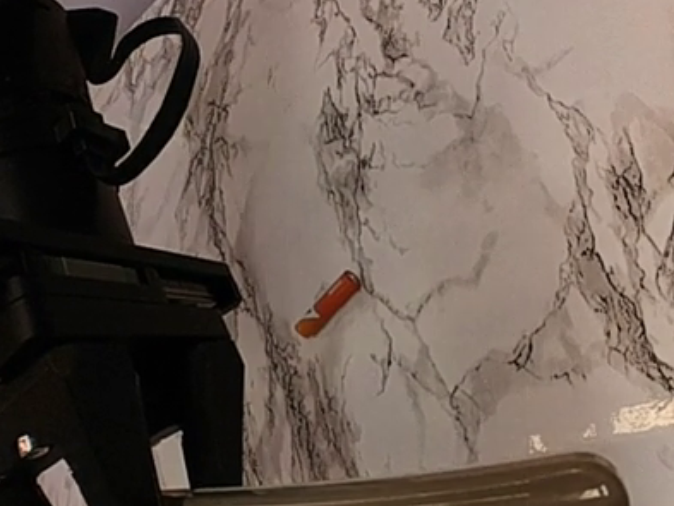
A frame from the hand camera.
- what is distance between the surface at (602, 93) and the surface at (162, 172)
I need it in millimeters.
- Just about 362 millimeters.
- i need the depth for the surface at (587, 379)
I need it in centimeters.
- 20.1 centimeters.
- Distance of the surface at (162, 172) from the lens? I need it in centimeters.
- 47.4 centimeters or so.
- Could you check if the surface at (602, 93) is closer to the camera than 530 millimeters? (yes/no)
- Yes.
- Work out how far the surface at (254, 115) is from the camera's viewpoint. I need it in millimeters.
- The camera is 394 millimeters from the surface at (254, 115).
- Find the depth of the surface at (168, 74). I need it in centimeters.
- It's 51.6 centimeters away.
